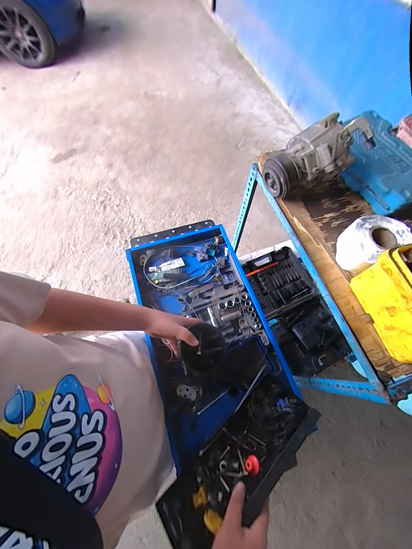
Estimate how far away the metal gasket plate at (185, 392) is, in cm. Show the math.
Opposite edges: (176, 389), (196, 396)
Physical span: about 5.7 cm
Apparent span = sqrt((196 - 176)^2 + (396 - 389)^2) = 21 px
Focal length: about 200 px
Depth = focal length * physical span / apparent span = 200 * 5.7 / 21 = 54.3 cm
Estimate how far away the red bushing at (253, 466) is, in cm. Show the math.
Opposite edges: (252, 454), (252, 475)
Physical span: about 3.7 cm
Apparent span = 475 - 454 = 21 px
Depth = focal length * physical span / apparent span = 200 * 3.7 / 21 = 35.2 cm
